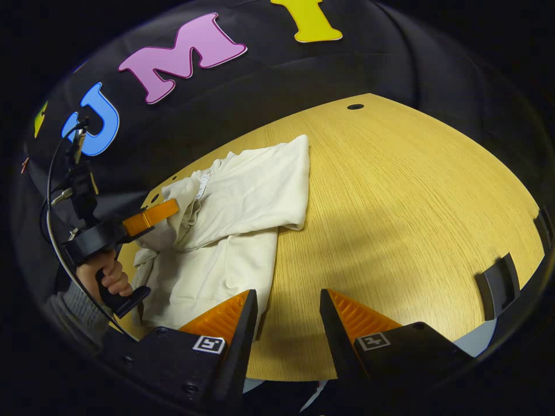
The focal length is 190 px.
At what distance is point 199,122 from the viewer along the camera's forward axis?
567 mm

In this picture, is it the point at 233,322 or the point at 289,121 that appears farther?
the point at 289,121

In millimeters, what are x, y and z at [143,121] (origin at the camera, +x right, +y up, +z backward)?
(-481, 356, -459)

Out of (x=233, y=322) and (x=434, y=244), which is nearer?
(x=233, y=322)

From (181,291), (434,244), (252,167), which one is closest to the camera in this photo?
(434,244)

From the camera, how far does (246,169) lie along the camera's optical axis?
0.432m

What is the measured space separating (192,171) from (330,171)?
21.15 inches

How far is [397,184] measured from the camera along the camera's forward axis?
0.226 m

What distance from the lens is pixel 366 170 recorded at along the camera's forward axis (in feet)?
0.892

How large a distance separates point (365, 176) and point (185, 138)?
0.645 m

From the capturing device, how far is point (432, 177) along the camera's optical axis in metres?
0.200

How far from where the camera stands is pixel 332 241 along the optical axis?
0.719 ft

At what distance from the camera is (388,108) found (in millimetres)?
388

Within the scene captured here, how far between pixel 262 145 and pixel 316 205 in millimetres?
341

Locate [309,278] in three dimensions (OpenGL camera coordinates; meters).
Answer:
(0.036, -0.092, -0.199)

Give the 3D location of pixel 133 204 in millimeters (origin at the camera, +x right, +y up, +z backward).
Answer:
(-708, 23, -712)

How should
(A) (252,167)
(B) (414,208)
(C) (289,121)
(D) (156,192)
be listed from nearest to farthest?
1. (B) (414,208)
2. (A) (252,167)
3. (C) (289,121)
4. (D) (156,192)

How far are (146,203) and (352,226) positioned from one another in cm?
84.5

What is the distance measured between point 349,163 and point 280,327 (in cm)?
30.3

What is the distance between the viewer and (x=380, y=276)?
16.0 centimetres

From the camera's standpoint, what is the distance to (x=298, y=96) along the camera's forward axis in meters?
0.543

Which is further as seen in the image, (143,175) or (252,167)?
(143,175)

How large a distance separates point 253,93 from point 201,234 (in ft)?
1.730
